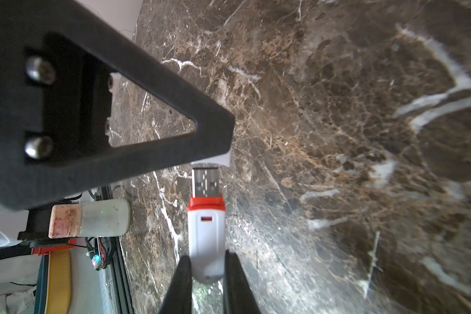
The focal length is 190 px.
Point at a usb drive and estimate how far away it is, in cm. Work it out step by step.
Pixel: (206, 208)
Edge pixels: (206, 167), (206, 283)
Span in pixels = 283 − 167 = 116 px
True span ≈ 5.4 cm
Distance = focal length × true span / span in pixels = 190 × 5.4 / 116 = 8.8 cm
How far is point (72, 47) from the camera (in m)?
0.061
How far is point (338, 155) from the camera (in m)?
0.118
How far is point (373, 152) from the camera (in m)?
0.106
